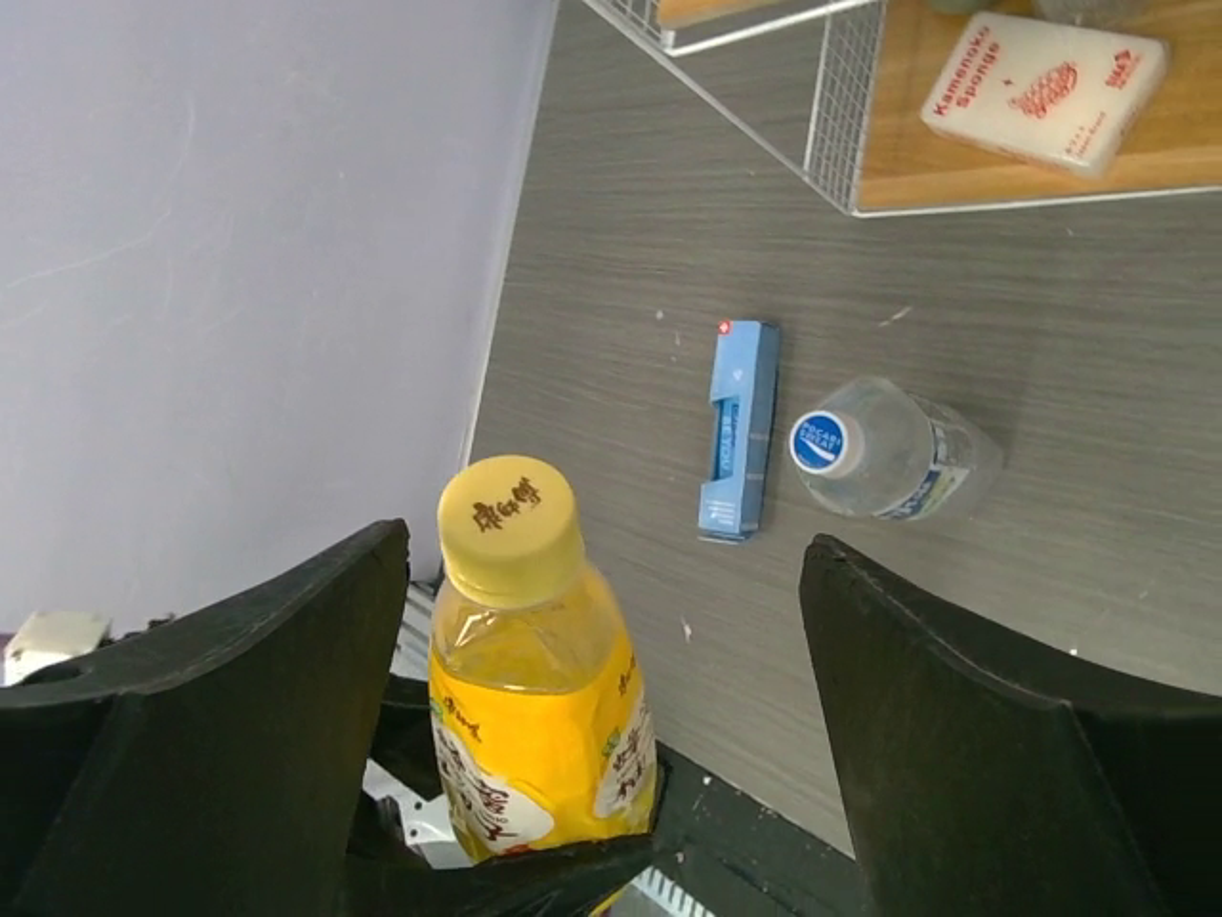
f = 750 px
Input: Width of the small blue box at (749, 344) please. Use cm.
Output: roughly 4.4 cm
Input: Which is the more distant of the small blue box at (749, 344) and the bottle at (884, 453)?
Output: the small blue box
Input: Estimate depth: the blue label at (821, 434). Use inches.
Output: roughly 13.3 in
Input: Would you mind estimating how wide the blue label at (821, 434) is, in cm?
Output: roughly 2.6 cm
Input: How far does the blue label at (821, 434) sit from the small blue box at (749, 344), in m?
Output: roughly 0.230 m
